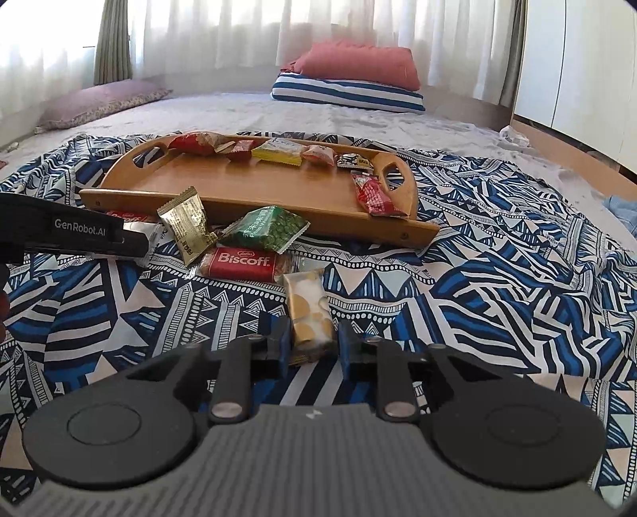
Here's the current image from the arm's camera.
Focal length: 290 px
[request] Does the camera see the point at x=226, y=11 at a greater distance than the point at x=392, y=302?
[reply] yes
[request] The point at x=415, y=9: less than 86 centimetres from camera?
[reply] no
[request] Please tell me the depth of the point at x=521, y=306 as seen from the camera. Measure in cm.
[reply] 19.8
[request] Camera distance of the point at x=98, y=64 (cm)?
[reply] 103.4
